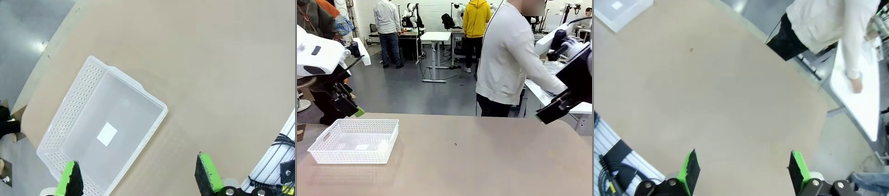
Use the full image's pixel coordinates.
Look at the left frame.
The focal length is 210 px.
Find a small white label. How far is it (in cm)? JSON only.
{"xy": [106, 133], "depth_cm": 49.8}
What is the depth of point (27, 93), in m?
1.787
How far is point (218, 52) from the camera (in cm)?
42.1
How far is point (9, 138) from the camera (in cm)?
180.9
